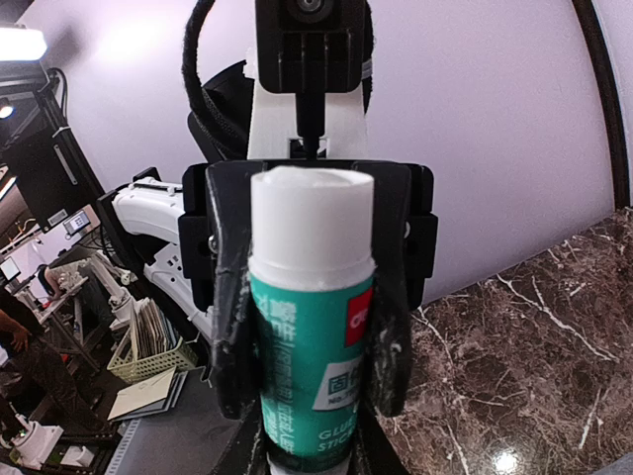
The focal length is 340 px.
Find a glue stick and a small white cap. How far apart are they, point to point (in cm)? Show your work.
Glue stick: at (311, 264), depth ≈ 5.3 cm
Small white cap: at (313, 213), depth ≈ 5.1 cm
Offset in the image plane ≈ 0.8 cm
Depth offset = 5.3 - 5.1 = 0.2 cm
Distance = sqrt(offset in the image plane^2 + depth offset^2) = sqrt(0.8^2 + 0.2^2) = 0.8 cm
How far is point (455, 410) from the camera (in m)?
0.379
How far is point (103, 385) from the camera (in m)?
2.458
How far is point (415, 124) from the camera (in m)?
0.516
